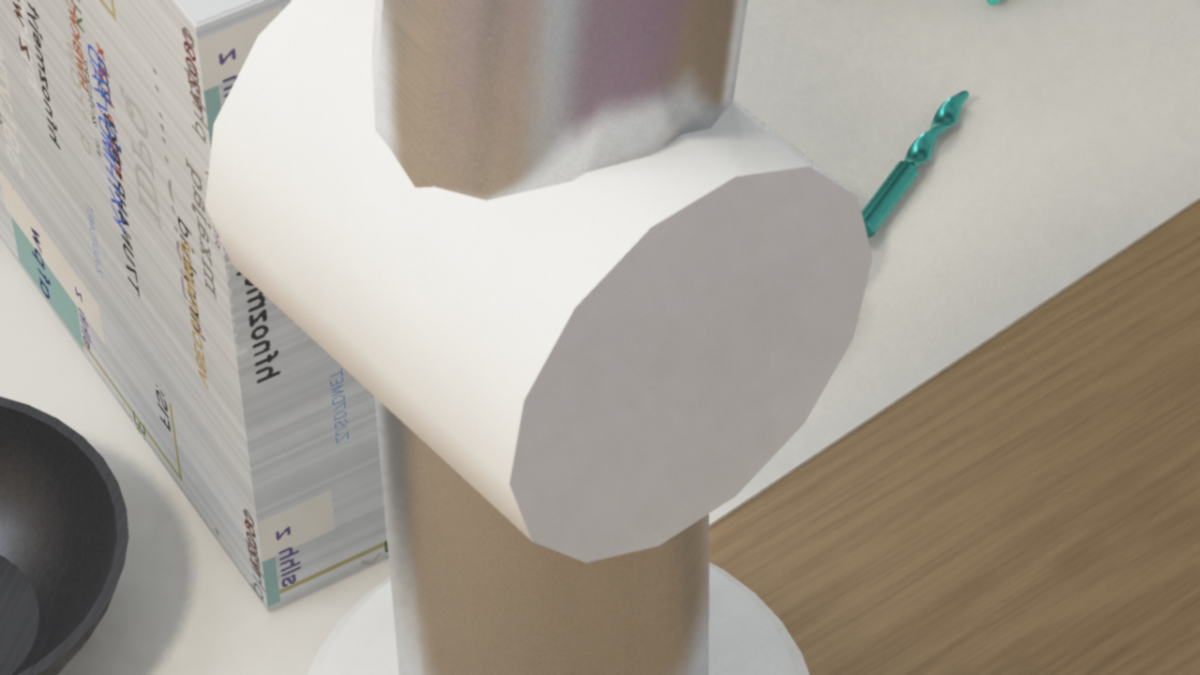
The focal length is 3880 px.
The distance between the lens and point x=382, y=583 is 98.6 centimeters.
From point x=382, y=583 to point x=468, y=98 it is 24.3 centimeters.
The camera sees point x=682, y=663 at a depth of 90.4 centimeters.
Measured point to point, point x=682, y=663 and point x=562, y=384 are 14.6 centimeters apart.
Measured from the camera, point x=468, y=98 is 77.1 centimeters away.
In this image, point x=190, y=613 is behind point x=562, y=384 by roughly 24.6 centimeters.
